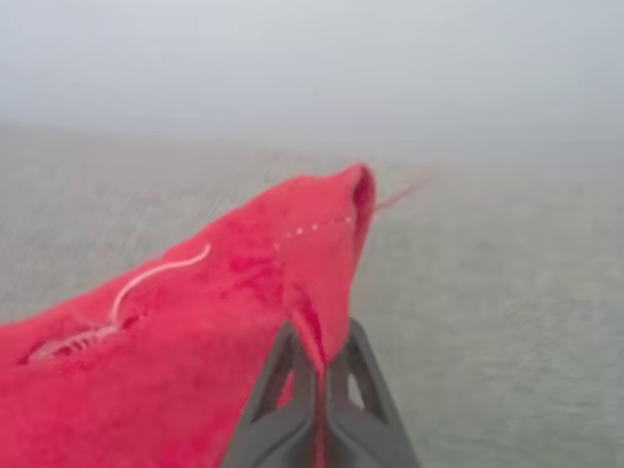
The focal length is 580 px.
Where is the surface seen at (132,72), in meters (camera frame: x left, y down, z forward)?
(0.131, -0.117, 0.425)

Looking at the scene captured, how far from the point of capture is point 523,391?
19.0cm

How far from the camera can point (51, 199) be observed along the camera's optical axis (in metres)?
0.248

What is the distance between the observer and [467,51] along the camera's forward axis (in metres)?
0.352

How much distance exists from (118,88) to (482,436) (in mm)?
368

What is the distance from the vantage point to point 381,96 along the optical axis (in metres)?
0.397

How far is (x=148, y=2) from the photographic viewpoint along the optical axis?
370 millimetres

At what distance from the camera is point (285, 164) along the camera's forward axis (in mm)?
254

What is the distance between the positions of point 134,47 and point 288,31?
11.4cm

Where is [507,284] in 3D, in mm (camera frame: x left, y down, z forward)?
(-71, 19, 213)

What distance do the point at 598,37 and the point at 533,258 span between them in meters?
0.178

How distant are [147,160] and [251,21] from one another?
15.2cm

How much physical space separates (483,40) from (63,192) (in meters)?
0.246

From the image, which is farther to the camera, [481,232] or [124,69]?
[124,69]

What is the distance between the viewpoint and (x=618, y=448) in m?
0.178

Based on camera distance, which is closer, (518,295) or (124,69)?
(518,295)

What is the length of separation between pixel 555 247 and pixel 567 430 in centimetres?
7.0

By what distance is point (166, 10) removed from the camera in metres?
0.372

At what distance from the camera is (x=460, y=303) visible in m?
0.209

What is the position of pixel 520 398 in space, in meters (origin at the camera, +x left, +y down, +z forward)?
(-0.067, 0.053, 0.188)
